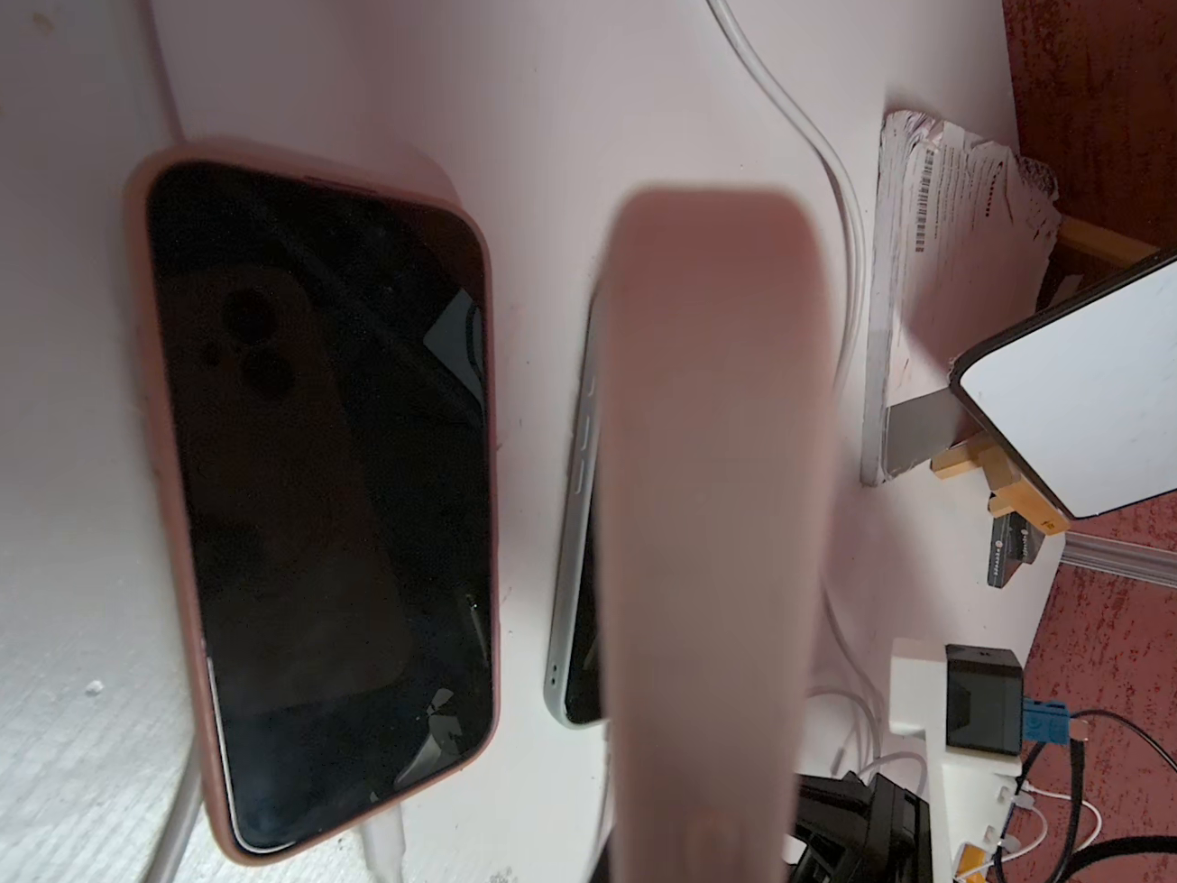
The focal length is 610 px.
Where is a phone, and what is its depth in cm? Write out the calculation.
Pixel: (313, 280)
Edge pixels: (298, 159), (363, 815)
Size in the image = √((363 - 298)² + (815 - 159)²) = 659 px
True size ≈ 14.9 cm
Distance = focal length × true size / size in the image = 610 × 14.9 / 659 = 13.8 cm
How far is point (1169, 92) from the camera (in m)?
0.413
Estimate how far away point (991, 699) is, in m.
0.222
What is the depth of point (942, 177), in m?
0.334
